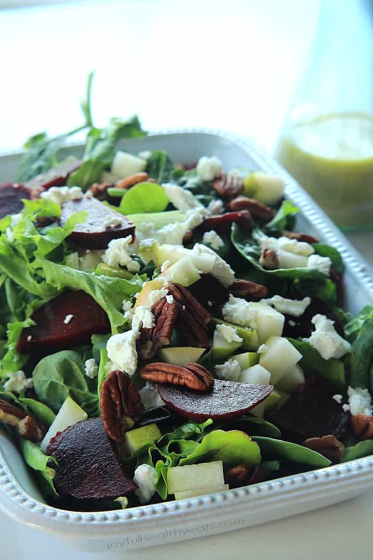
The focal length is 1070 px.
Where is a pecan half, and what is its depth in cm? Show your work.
Position in the image: (179, 375)
Opposite edges: (141, 369), (213, 380)
Size in the image = √((213 − 141)² + (380 − 369)²) = 73 px
Real size ≈ 3.3 cm
Distance from the camera = focal length × real size / size in the image = 1070 × 3.3 / 73 = 48.4 cm
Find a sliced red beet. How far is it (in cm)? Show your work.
Position in the image: (215, 399)
Opposite edges: (165, 401), (272, 390)
Size in the image = √((272 − 165)² + (401 − 390)²) = 108 px
Real size ≈ 4.8 cm
Distance from the camera = focal length × real size / size in the image = 1070 × 4.8 / 108 = 47.6 cm
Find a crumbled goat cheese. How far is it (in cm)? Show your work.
Position in the image: (288, 305)
Opposite edges: (260, 301), (307, 307)
Size in the image = √((307 − 260)² + (307 − 301)²) = 47 px
Real size ≈ 2.4 cm
Distance from the camera = focal length × real size / size in the image = 1070 × 2.4 / 47 = 54.6 cm
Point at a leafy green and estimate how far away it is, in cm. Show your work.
Position in the image: (92, 285)
Opposite edges: (32, 264), (127, 298)
Size in the image = √((127 − 32)² + (298 − 264)²) = 101 px
Real size ≈ 4.9 cm
Distance from the camera = focal length × real size / size in the image = 1070 × 4.9 / 101 = 51.9 cm
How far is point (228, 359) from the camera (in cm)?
51.5
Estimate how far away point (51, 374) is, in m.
0.523
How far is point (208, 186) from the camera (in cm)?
64.3
